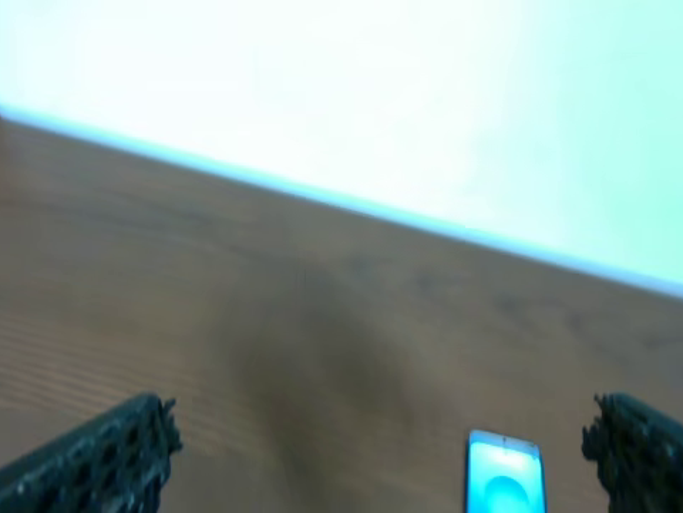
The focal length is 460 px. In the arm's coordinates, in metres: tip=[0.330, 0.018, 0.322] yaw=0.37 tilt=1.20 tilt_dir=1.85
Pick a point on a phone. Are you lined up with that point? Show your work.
Phone: pixel (505, 475)
Going straight down, the gripper lands: below the picture
Gap right in the picture ≈ 0.197 m
Gap up in the picture ≈ 0.095 m
Picture right, in the arm's axes = (cos(yaw), sin(yaw)) = (cos(0.37), sin(0.37)) = (0.932, 0.362)
Picture up, in the arm's axes = (-sin(yaw), cos(yaw)) = (-0.362, 0.932)
Move = gap right × picture right + gap up × picture up = 0.197 × (0.932, 0.362) + 0.095 × (-0.362, 0.932) = (0.149, 0.160) m
Target = tip + move = (0.330, 0.018) + (0.149, 0.160) = (0.479, 0.178) m
Distance to move = √(0.149² + 0.160²) = 0.219 m
Lined up (within 0.02 m)? 0.219 ≥ 0.02, so no
